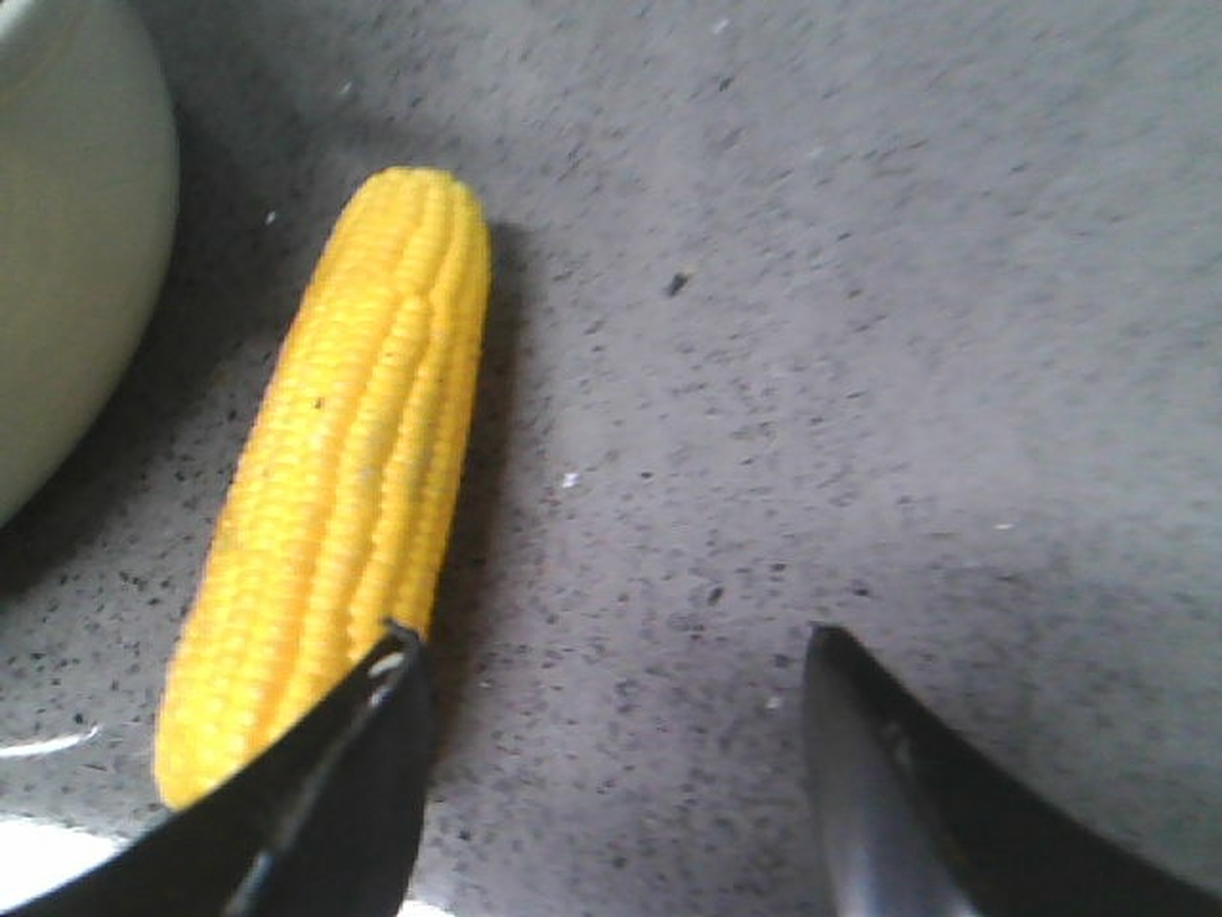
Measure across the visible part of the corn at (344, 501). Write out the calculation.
Physical size ≈ 4.5 cm
Endpoints: (238, 466), (445, 534)
Size in pixels = √((445 - 238)² + (534 - 466)²) = 218 px
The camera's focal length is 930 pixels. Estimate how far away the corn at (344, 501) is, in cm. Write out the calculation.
Distance = focal length · physical size / size in pixels = 930 · 4.5 / 218 = 19.2 cm
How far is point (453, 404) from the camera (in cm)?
21.0
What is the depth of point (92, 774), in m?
0.21
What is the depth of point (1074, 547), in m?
0.22
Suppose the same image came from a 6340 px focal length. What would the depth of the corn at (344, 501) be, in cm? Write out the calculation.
Distance = focal length · physical size / size in pixels = 6340 · 4.5 / 218 = 130.9 cm
